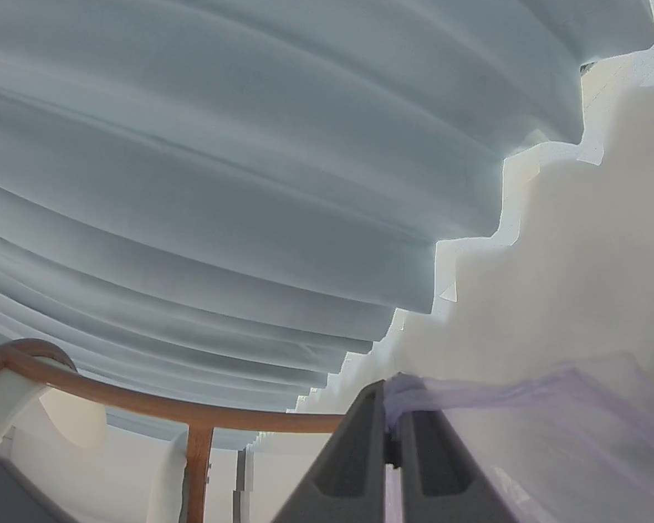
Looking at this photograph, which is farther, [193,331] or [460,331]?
[193,331]

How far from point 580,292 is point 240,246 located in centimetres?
45.7

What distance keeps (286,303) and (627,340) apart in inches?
21.36

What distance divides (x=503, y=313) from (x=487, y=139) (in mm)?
264

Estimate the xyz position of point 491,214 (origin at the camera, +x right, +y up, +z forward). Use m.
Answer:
(0.249, 0.071, 0.385)

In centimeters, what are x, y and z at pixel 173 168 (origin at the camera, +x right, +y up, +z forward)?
(-22.6, 12.7, 38.9)

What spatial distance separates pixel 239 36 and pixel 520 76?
0.318m

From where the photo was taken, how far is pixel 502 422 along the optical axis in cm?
30.9

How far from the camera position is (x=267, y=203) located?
42.5cm

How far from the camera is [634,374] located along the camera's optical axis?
0.175 meters

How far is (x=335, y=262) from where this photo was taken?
0.454m

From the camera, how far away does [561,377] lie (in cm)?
25.2

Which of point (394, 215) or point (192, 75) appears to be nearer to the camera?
point (192, 75)

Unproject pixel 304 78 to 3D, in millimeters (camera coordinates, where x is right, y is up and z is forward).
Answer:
(-33, 199, 283)

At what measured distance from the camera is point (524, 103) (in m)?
0.262

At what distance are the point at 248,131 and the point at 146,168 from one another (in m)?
0.197

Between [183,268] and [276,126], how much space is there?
1.105ft

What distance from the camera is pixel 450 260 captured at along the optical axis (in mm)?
511

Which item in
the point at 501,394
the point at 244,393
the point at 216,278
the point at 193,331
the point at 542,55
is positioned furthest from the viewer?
the point at 244,393

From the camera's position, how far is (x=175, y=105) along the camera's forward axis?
0.912 ft

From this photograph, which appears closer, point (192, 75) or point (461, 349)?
point (192, 75)

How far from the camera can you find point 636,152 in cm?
19.7

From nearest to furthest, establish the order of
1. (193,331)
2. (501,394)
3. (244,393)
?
(501,394)
(193,331)
(244,393)
